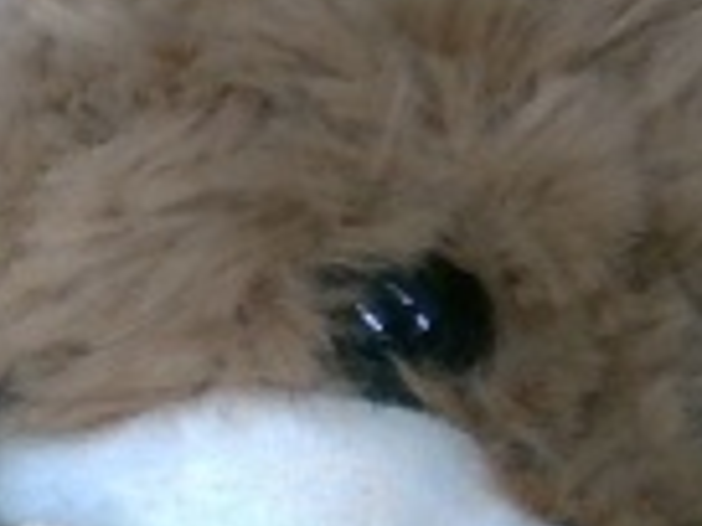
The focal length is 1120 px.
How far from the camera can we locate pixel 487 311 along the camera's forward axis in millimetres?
89

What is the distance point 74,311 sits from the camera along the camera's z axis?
82mm

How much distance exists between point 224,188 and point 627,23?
0.034m

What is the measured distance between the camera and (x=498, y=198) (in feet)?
0.324

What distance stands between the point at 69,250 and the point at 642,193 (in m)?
0.042

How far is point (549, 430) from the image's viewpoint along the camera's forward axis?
8.3cm

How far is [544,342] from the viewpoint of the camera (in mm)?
83

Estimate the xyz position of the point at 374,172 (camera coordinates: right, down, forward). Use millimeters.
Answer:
(2, -8, 99)

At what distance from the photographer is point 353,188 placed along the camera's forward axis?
0.098m

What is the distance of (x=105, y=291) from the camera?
82 millimetres

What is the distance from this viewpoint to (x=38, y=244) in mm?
84

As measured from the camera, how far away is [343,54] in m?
0.101

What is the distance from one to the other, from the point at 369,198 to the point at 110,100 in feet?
0.080

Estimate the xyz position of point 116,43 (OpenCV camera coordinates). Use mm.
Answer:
(-18, -17, 87)

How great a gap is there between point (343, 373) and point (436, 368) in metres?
0.011

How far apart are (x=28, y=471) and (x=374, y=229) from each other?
0.036 meters

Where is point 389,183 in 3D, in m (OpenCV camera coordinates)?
(0.003, -0.007, 0.098)
